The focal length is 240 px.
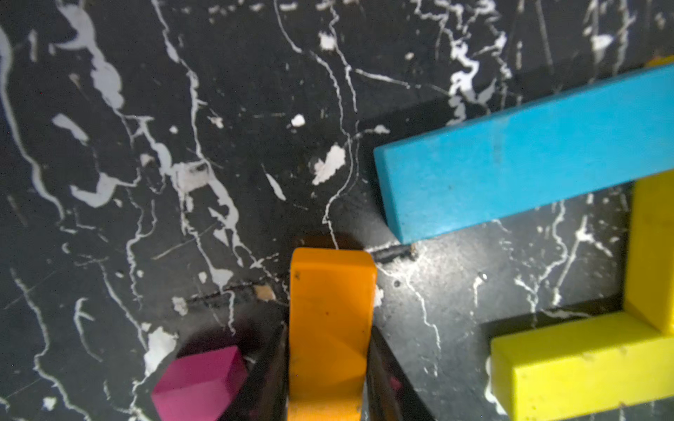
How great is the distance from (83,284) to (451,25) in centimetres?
15.5

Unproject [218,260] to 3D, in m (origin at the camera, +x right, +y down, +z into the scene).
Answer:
(-0.041, 0.019, 0.088)

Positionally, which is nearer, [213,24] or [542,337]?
[213,24]

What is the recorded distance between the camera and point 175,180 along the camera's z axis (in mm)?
81

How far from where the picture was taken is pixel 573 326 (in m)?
0.10

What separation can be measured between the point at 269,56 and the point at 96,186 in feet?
0.24

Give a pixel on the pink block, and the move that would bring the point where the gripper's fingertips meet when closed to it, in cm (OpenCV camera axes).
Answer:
(200,380), offset (-4.7, 0.9, -1.0)

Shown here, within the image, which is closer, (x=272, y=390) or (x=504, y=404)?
(x=272, y=390)

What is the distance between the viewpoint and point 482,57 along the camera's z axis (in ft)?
0.25

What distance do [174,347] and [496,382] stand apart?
0.14 metres

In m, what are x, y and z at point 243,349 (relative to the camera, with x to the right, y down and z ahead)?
(-0.036, 0.056, 0.098)

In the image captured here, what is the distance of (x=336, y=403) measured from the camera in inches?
3.28

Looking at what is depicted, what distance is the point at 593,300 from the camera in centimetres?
9.7

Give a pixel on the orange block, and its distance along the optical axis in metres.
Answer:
(329, 309), 0.077 metres

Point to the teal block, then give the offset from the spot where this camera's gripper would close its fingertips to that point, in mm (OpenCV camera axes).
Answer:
(529, 164), offset (59, -62, -26)

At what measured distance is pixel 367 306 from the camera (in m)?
0.08

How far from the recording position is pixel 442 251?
0.295 ft

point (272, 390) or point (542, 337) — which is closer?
point (272, 390)

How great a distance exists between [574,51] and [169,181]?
14.0cm

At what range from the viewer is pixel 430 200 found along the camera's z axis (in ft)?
0.23
